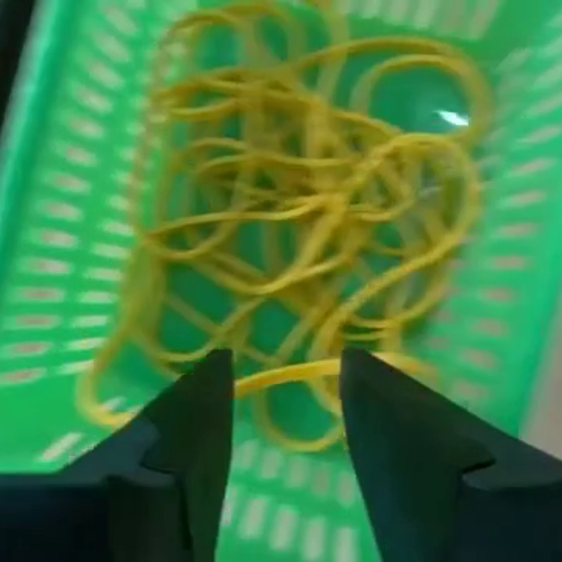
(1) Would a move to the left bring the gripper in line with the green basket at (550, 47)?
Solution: No.
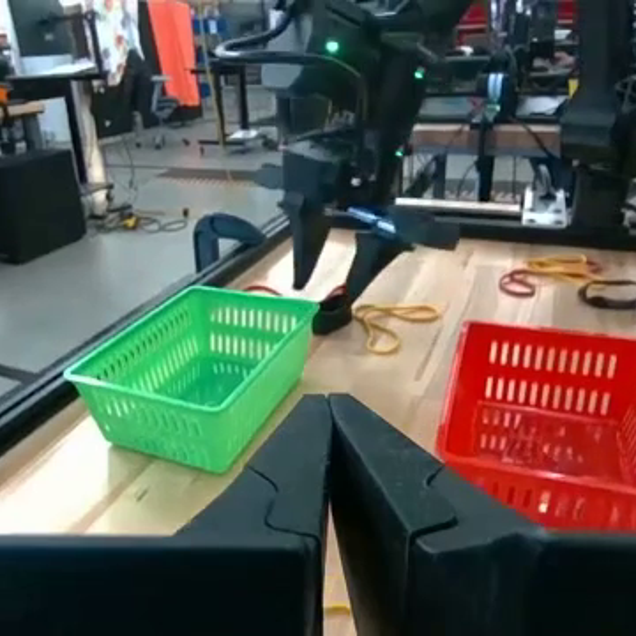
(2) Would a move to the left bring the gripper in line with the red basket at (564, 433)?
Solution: No.
